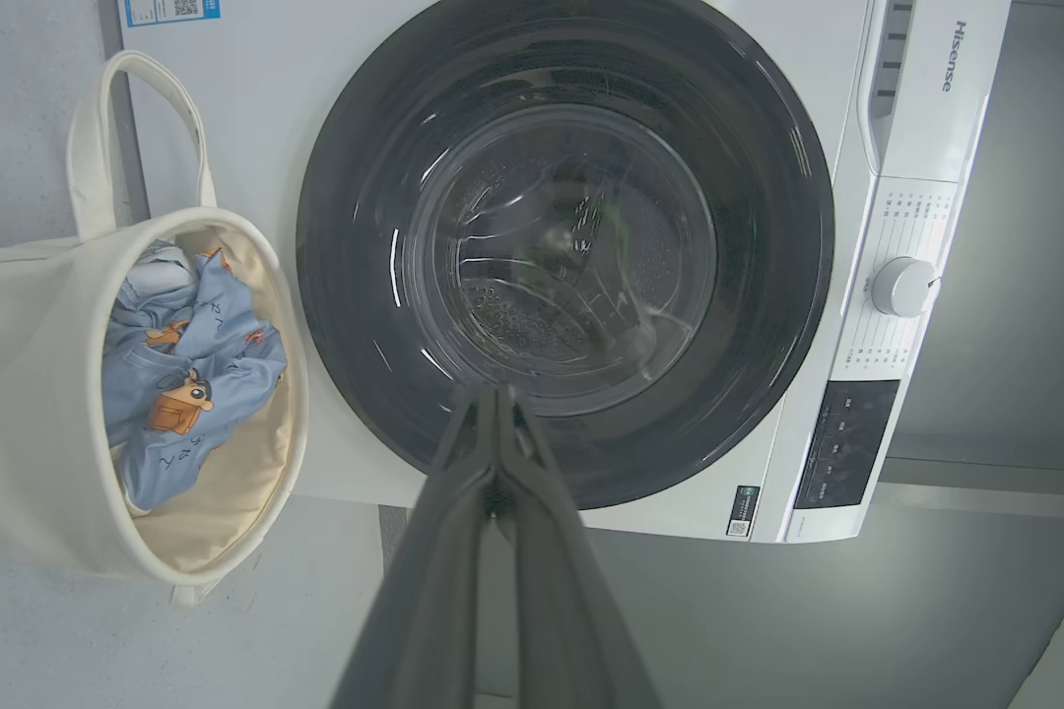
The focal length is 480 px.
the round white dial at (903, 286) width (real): 0.053 metres.
